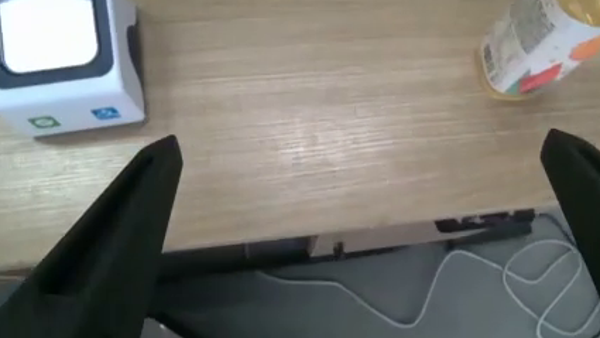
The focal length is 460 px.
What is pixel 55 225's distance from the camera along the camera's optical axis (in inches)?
13.90

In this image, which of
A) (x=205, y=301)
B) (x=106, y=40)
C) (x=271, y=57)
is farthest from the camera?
(x=205, y=301)

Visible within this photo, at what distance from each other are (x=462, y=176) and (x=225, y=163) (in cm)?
19.6

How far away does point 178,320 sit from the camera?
1016 mm

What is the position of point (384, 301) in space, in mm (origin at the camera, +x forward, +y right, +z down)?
(1040, 195, 302)

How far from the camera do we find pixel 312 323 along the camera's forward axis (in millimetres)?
1024

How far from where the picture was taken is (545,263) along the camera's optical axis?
3.511ft

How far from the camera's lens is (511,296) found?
1051 mm

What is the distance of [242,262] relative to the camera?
1031 millimetres

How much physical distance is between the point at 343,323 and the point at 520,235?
1.567 ft

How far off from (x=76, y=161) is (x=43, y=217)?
48 mm

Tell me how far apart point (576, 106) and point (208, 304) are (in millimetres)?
851

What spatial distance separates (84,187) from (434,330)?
887mm

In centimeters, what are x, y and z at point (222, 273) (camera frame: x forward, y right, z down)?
(103.9, -17.2, 23.3)

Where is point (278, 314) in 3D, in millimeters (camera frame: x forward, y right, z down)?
(1027, -46, 324)

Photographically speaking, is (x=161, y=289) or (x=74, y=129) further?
(x=161, y=289)

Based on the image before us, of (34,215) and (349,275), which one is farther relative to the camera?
(349,275)

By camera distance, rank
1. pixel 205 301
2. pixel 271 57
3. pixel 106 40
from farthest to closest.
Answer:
pixel 205 301, pixel 271 57, pixel 106 40

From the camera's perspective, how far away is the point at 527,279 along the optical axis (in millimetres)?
1058

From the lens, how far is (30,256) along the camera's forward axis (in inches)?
13.66

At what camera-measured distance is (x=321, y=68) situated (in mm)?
398

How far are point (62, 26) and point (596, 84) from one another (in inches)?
17.71

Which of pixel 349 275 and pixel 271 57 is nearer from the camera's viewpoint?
pixel 271 57
